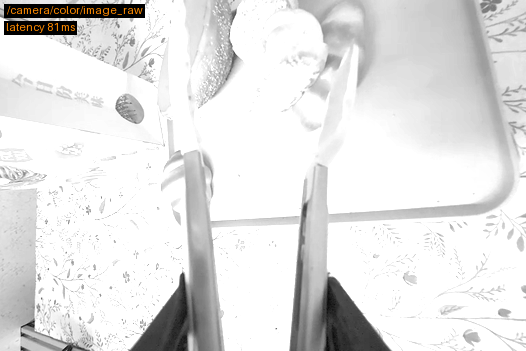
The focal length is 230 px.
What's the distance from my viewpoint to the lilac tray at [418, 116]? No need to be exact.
22 cm
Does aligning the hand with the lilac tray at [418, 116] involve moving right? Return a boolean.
True
